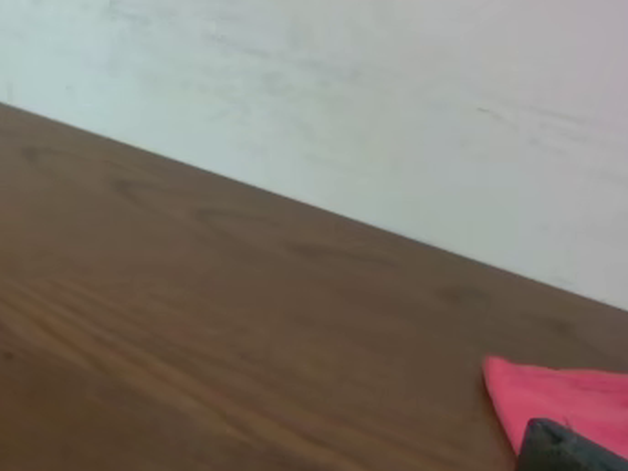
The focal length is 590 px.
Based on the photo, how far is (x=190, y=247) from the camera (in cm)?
49.6

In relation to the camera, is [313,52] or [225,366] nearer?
[225,366]

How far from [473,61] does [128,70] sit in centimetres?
35.1

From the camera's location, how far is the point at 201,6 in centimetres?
58.9

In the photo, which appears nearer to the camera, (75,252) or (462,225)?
(75,252)

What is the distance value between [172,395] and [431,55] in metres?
0.383

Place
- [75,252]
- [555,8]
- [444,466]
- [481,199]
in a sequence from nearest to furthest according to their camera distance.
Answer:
[444,466] → [75,252] → [555,8] → [481,199]

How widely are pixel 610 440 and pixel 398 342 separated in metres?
0.142

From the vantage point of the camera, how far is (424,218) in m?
0.612

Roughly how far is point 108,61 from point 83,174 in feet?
0.491

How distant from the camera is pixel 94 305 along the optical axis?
39.4 centimetres

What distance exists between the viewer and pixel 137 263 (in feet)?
1.482

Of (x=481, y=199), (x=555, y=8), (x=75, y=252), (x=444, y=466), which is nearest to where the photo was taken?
(x=444, y=466)

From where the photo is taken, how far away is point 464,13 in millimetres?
539

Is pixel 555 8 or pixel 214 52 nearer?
pixel 555 8

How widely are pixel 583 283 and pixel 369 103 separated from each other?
26.2 centimetres

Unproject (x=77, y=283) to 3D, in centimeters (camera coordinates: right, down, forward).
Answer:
(-17.2, 3.5, 40.9)

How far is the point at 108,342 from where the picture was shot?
0.364m

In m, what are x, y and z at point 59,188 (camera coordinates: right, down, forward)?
(-0.240, -0.044, 0.530)

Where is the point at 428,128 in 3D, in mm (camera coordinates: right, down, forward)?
(103, -99, 581)

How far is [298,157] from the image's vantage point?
2.043 feet

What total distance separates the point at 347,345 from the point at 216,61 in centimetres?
33.6

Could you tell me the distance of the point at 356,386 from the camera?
1.297 ft
